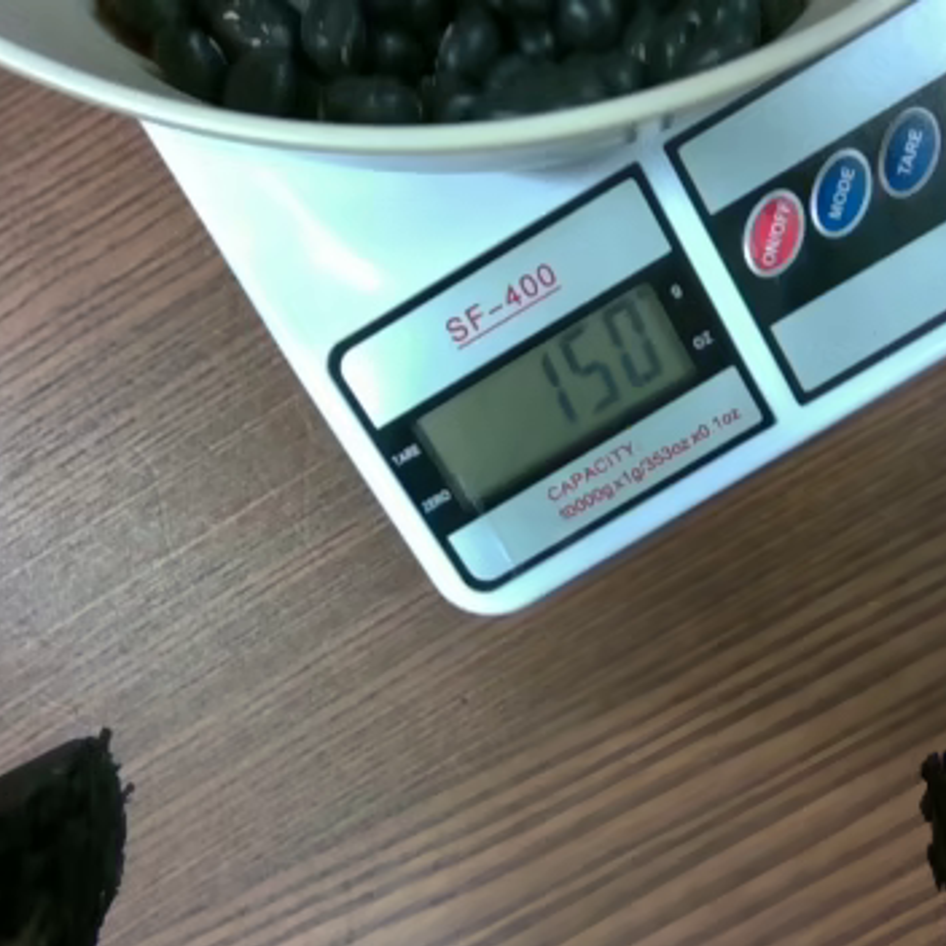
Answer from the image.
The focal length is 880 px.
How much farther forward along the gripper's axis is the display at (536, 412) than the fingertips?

84 millimeters

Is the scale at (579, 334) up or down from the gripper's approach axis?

up

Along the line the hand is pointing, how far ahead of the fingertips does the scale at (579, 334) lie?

88 millimeters

